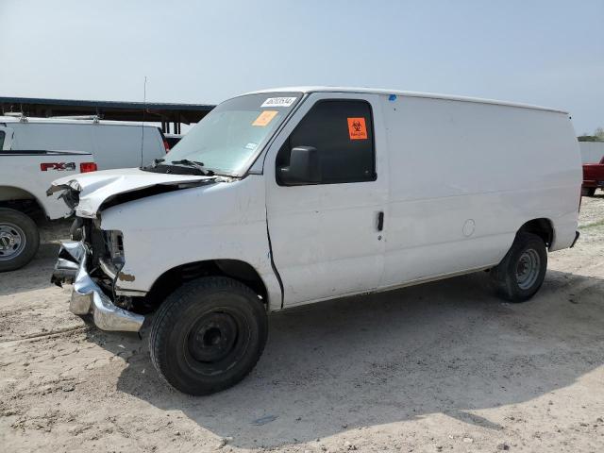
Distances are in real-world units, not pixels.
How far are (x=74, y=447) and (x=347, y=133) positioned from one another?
9.73ft

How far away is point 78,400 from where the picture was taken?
362cm

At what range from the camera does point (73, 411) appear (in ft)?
11.4

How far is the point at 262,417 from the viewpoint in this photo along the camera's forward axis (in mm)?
3457

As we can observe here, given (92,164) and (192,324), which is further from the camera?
(92,164)

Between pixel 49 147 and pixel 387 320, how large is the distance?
7147 mm

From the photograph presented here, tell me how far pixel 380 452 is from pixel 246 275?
164 cm

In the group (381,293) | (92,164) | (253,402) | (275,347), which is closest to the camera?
(253,402)

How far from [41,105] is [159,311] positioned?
62.8ft

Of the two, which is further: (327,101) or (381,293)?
(381,293)

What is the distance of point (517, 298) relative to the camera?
19.4ft

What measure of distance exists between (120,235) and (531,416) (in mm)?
3134

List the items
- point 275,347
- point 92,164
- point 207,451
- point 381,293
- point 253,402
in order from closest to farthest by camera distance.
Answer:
point 207,451 < point 253,402 < point 275,347 < point 381,293 < point 92,164

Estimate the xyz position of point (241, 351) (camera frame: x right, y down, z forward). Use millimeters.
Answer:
(-461, 946, 3812)

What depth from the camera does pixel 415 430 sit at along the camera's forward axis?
3.29m

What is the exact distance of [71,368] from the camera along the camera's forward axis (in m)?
4.09

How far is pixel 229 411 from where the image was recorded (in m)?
3.53

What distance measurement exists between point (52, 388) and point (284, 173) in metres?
2.37

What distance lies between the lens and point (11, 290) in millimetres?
6125

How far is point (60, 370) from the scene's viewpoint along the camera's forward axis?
13.3ft

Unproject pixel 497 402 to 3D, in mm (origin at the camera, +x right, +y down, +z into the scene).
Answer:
(1429, 1284, 3676)

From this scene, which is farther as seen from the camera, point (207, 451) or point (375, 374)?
point (375, 374)

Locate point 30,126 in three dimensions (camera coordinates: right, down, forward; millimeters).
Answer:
(-4801, -1762, 8914)
